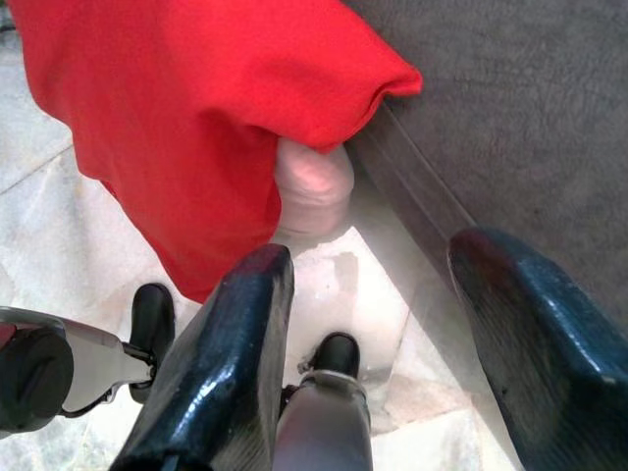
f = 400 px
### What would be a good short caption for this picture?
Gripper reaching down near red fabric

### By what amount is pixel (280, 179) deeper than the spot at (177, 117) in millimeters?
about 85 millimeters

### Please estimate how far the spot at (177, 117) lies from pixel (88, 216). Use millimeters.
about 552 millimeters

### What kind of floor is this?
Pale, marble-like tiles

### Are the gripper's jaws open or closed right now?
Open

